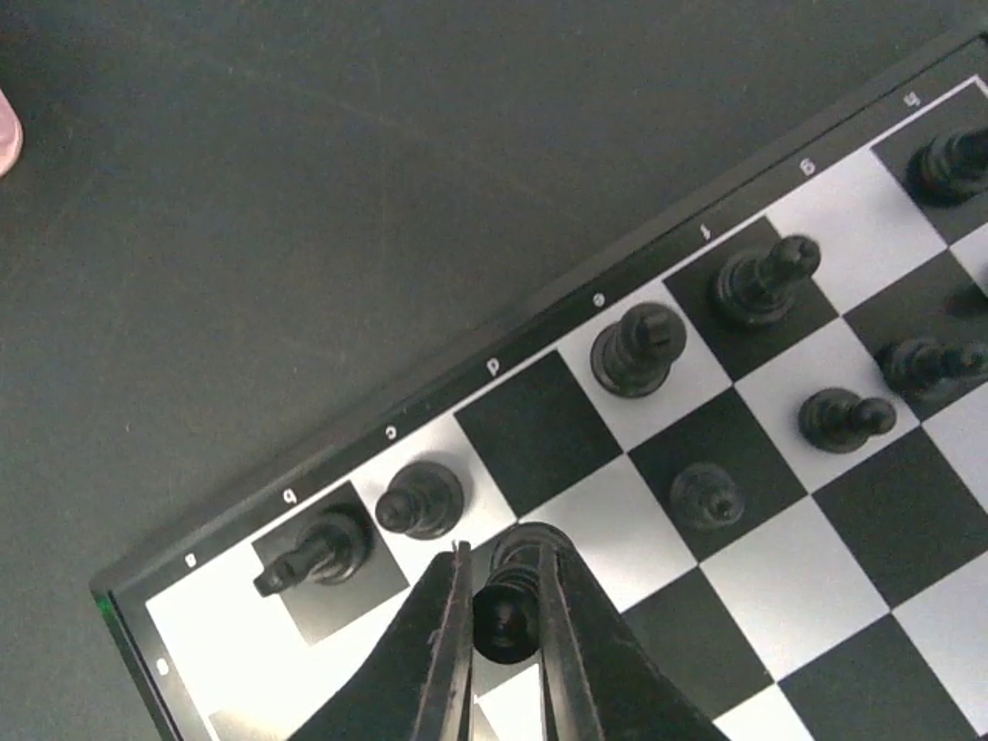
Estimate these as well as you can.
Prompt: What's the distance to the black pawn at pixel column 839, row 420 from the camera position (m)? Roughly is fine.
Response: Looks like 0.13 meters.

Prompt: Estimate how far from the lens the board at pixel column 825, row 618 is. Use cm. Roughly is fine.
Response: Estimated at 14 centimeters.

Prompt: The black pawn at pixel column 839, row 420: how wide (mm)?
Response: About 14 millimeters.

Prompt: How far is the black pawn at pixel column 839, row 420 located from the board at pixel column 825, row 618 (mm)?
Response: Around 47 millimeters, point to point.

